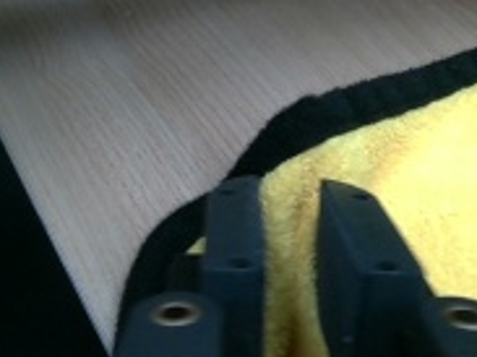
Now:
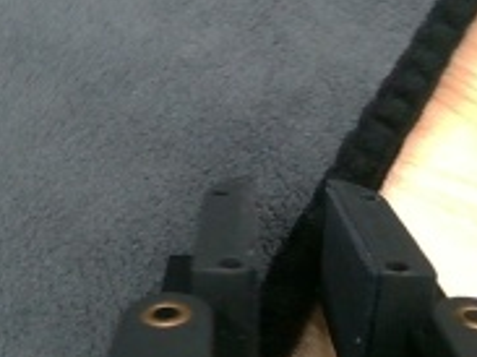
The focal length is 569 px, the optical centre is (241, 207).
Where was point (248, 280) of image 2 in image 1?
on the gripper
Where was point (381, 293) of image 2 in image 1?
on the gripper
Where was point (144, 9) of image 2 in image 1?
out of view
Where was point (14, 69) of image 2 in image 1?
out of view
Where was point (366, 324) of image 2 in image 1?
on the gripper
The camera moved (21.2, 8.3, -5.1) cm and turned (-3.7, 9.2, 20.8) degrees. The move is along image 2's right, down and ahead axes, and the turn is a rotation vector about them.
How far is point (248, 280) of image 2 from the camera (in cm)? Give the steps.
In image 1: it moves with the camera, so can't triangulate
Depth ~ 7.4 cm
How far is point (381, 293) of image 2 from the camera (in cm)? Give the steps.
In image 1: it moves with the camera, so can't triangulate
Depth ~ 7.3 cm
